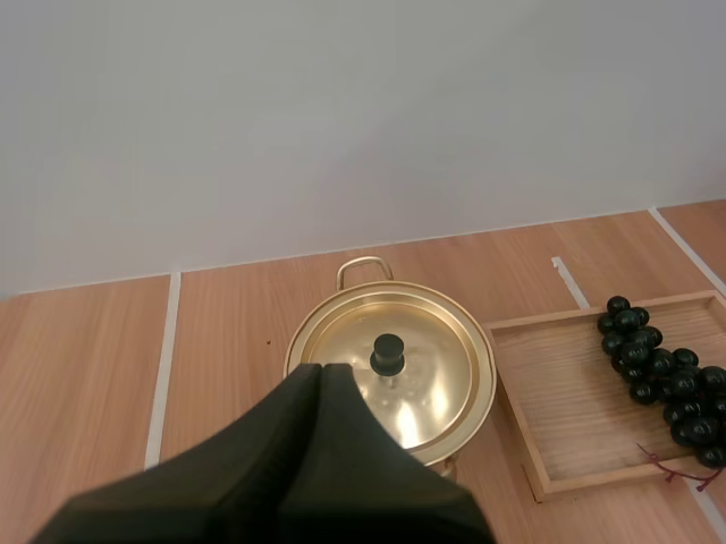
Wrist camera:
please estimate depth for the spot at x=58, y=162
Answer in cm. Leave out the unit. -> 39.1
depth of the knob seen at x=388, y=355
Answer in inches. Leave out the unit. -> 13.1
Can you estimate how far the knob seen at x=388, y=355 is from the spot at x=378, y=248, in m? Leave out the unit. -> 0.232
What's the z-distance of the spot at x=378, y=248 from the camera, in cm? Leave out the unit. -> 54.6
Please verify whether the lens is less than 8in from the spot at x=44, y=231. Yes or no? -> No
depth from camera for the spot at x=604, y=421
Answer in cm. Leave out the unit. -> 39.0
